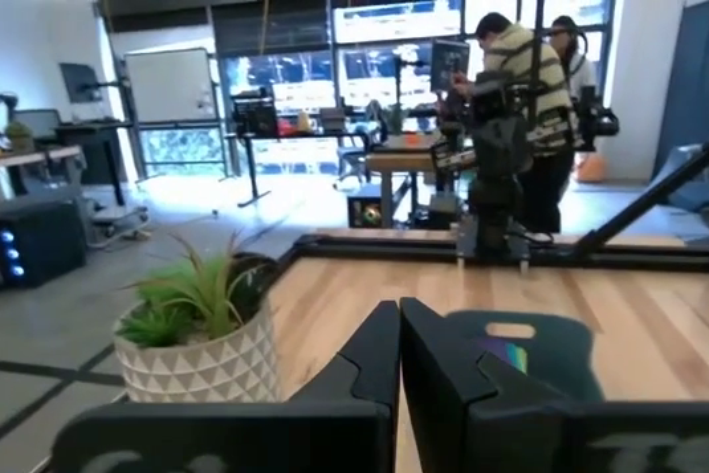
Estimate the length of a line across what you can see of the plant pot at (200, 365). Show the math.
Real size ≈ 12.2 cm
Opposite edges: (122, 371), (274, 349)
Size in pixels = √((274 − 122)² + (371 − 349)²) = 154 px
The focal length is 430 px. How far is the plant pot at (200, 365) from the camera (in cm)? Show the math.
Distance = focal length × real size ÷ size in pixels = 430 × 12.2 ÷ 154 = 34.1 cm
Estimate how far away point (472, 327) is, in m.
0.444
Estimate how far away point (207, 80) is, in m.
3.599
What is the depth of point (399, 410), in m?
0.430
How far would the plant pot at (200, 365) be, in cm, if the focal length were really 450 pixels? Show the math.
Distance = focal length × real size ÷ size in pixels = 450 × 12.2 ÷ 154 = 35.6 cm
